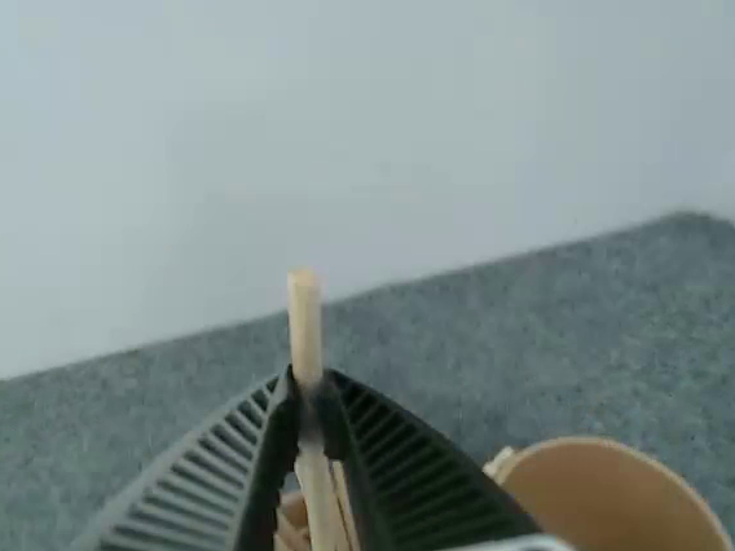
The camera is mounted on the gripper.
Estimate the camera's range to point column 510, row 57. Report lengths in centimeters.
40.9
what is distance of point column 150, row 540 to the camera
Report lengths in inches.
3.1
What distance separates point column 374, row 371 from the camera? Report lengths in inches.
17.7
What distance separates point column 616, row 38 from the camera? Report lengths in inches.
17.4
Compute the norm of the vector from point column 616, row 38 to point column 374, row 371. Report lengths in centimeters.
30.5
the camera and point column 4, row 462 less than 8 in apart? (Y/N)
N
